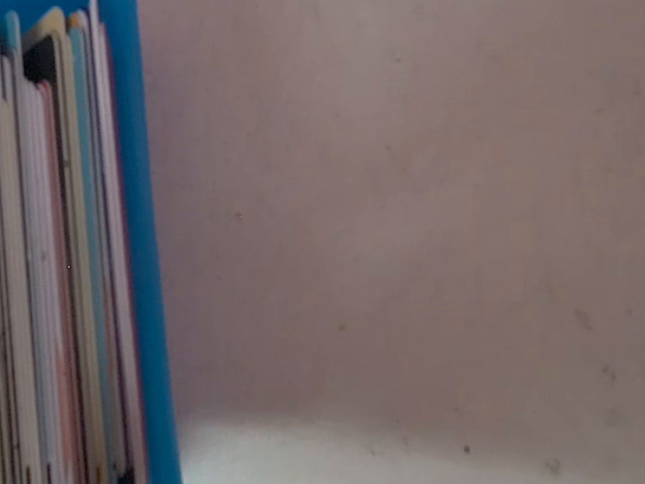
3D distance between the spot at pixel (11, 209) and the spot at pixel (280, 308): 2.9 in
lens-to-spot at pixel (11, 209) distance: 3.6 in
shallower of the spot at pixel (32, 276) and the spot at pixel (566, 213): the spot at pixel (32, 276)
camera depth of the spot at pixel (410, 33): 6.0 in
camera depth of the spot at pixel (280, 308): 5.8 in
